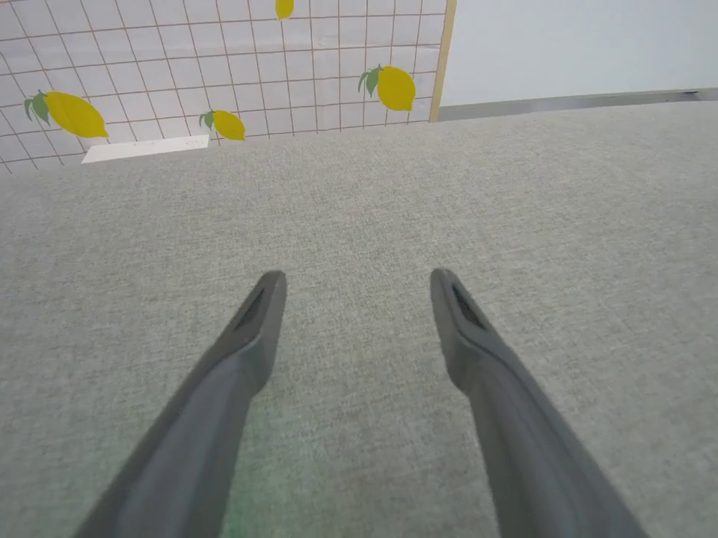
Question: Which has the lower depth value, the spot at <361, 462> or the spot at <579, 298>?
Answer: spot at <361, 462>

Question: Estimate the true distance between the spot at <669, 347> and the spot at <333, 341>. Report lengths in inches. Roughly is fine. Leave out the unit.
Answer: 4

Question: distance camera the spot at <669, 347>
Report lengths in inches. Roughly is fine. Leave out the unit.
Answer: 5

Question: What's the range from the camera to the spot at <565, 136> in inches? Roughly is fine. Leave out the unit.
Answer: 9

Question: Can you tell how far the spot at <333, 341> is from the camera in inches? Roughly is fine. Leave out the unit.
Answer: 5

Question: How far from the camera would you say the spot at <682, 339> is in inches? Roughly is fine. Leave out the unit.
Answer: 5

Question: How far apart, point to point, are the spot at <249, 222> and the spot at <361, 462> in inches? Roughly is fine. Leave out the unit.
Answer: 4

